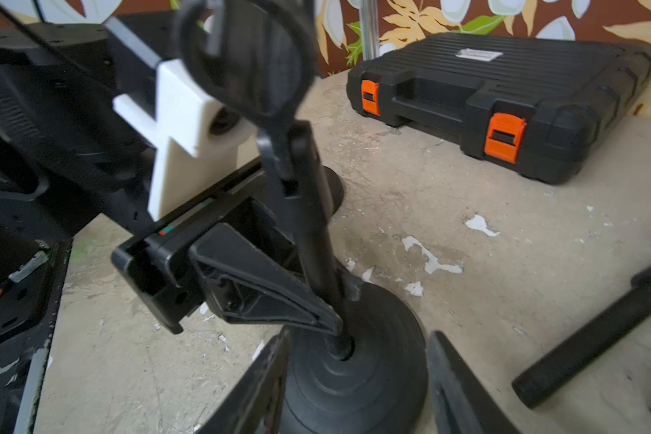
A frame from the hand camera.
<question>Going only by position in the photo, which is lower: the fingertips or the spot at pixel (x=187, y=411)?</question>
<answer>The spot at pixel (x=187, y=411)</answer>
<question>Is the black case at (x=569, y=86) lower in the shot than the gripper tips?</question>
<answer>No</answer>
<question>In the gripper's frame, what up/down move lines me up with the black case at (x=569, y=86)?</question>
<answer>Up: 6.1 centimeters</answer>
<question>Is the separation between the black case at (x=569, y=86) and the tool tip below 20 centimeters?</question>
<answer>No</answer>
